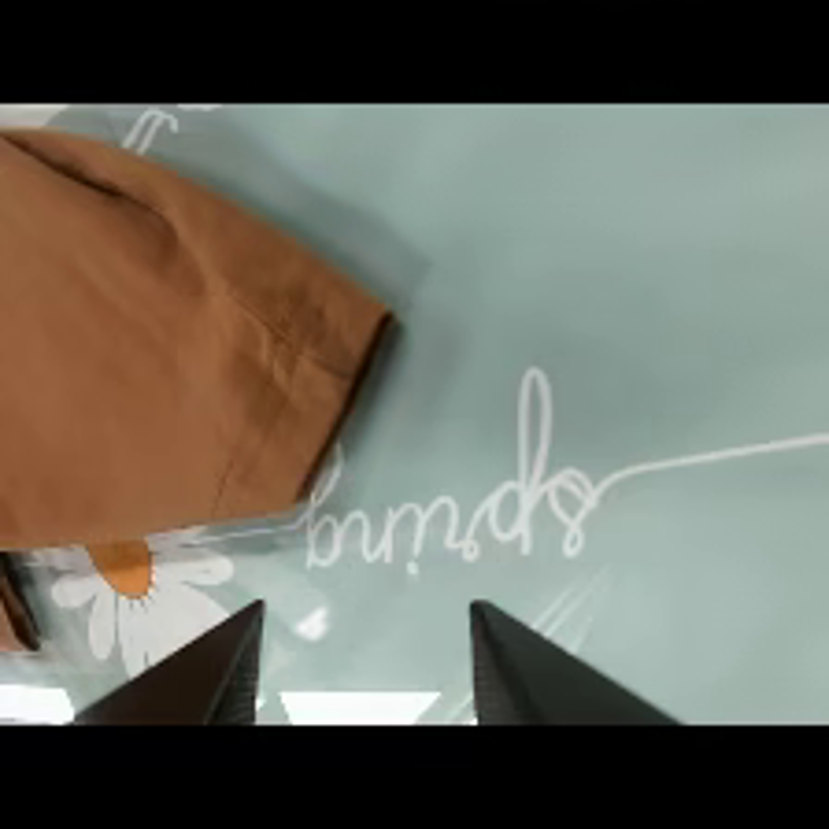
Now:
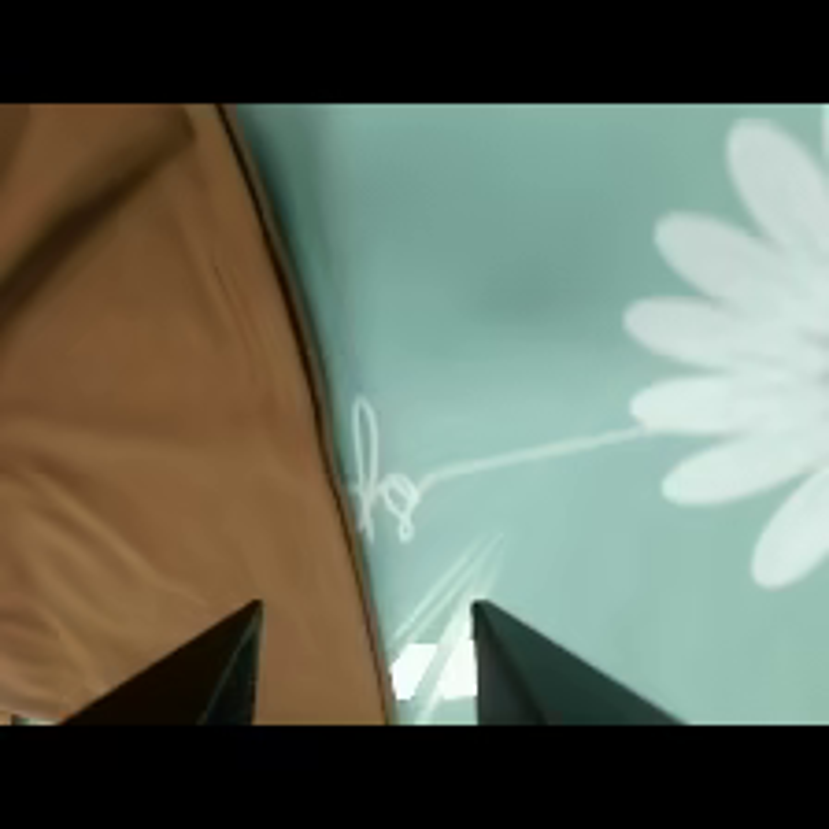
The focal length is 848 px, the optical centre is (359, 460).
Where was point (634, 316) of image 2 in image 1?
out of view
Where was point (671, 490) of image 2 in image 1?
out of view
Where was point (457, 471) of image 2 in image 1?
[654, 469]
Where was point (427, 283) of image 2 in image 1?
[646, 220]
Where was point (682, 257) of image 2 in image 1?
out of view
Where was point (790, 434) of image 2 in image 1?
out of view
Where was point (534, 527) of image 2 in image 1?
[756, 548]
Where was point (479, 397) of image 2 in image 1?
[700, 373]
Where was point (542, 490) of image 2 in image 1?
[774, 499]
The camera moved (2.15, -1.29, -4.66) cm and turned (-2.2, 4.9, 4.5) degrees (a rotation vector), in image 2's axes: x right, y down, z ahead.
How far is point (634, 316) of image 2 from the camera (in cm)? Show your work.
In image 1: out of view, so can't triangulate
Depth by eye ≈ 19.8 cm
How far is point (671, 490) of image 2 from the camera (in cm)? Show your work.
In image 1: out of view, so can't triangulate
Depth by eye ≈ 21.2 cm
